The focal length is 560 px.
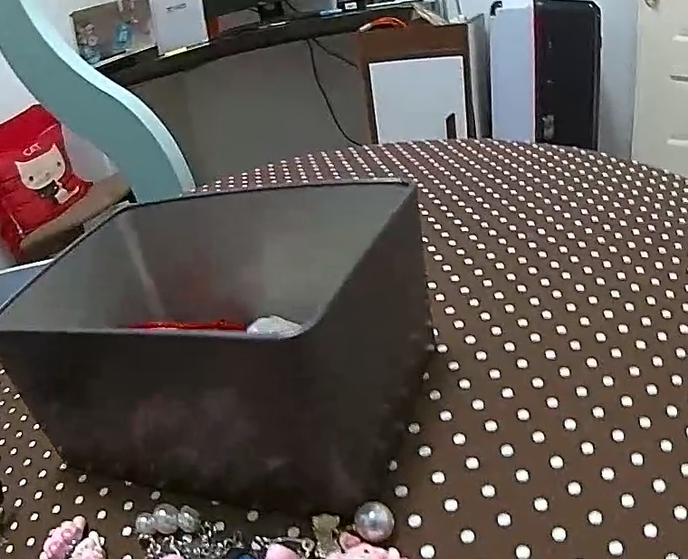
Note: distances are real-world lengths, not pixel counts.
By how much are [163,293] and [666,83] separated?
202.3 centimetres

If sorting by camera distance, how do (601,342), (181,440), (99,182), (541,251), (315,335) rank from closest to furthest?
1. (315,335)
2. (181,440)
3. (601,342)
4. (541,251)
5. (99,182)

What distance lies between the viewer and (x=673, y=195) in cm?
31.4

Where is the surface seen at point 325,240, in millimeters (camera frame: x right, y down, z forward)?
(-7, -15, 215)

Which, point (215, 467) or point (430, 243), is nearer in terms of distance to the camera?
point (215, 467)

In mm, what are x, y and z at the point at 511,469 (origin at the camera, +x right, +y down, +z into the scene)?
(51, 58, 159)

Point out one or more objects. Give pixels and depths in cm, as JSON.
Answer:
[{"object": "box", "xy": [234, 407], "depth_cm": 13.8}]

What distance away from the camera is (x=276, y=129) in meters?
2.374

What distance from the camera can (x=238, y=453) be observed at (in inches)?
5.84

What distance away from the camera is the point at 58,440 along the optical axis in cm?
19.7

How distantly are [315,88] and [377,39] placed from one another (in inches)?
31.46

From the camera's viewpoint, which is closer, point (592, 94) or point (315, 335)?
point (315, 335)

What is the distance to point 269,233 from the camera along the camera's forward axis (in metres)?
0.223

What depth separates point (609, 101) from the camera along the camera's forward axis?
1.887 metres

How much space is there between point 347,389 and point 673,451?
10.6cm

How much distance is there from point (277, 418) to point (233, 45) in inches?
72.85

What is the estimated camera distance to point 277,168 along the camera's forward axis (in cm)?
49.0

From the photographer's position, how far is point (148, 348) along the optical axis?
13.9 centimetres
